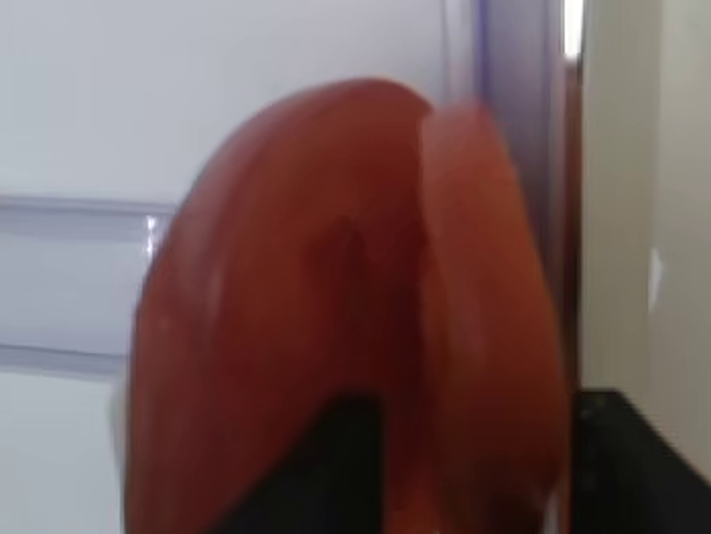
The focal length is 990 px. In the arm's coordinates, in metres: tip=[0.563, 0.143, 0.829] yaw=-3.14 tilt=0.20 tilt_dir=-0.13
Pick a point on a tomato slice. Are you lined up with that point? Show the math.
Tomato slice: pixel (492, 321)
Spot straight below the gripper: (478, 462)
Gap right in the picture: about 0.003 m
Gap up in the picture: about 0.025 m
Picture right, in the arm's axes = (cos(yaw), sin(yaw)) = (cos(-3.14), sin(-3.14)) = (-1.000, -0.002)
Picture up, in the arm's axes = (-sin(yaw), cos(yaw)) = (0.002, -1.000)
Move = gap right * picture right + gap up * picture up = 0.003 * (-1.000, -0.002) + 0.025 * (0.002, -1.000) = (-0.003, -0.025) m
Goal = tip + move = (0.563, 0.143) + (-0.003, -0.025) = (0.560, 0.118) m
Distance to move = sqrt((-0.003)^2 + (-0.025)^2) = 0.025 m
Lined up (within 0.02 m)? 0.025 >= 0.02, so no
